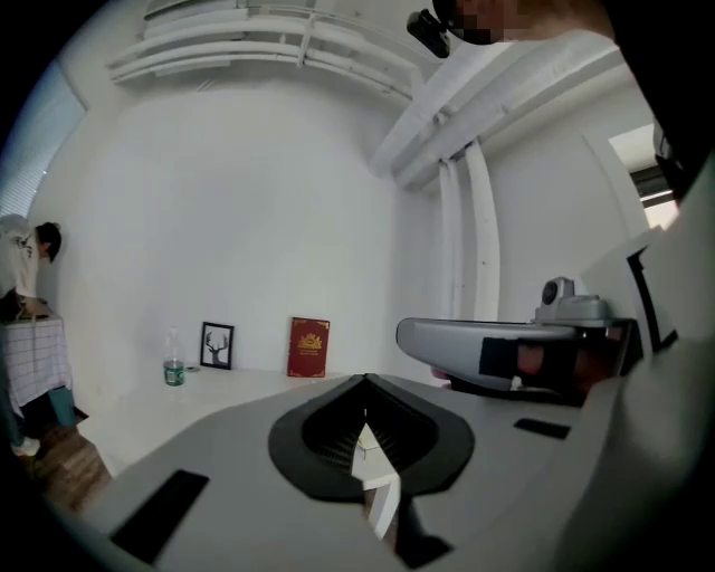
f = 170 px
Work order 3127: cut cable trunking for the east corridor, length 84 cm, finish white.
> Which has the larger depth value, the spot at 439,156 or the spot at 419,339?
The spot at 439,156.
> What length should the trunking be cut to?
84 cm
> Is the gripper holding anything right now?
No, the gripper doesn't appear to be holding anything.
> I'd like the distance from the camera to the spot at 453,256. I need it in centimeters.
69.5 cm.
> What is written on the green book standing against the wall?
The book standing against the wall is dark red rather than green, and its gold lettering is too small to read.
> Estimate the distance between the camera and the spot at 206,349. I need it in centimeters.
57.6 cm.
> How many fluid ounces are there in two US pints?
There are 32 US fluid ounces in two US pints.
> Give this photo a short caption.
Gripper view of a white room
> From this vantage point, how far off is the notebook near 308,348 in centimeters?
72.4 cm.
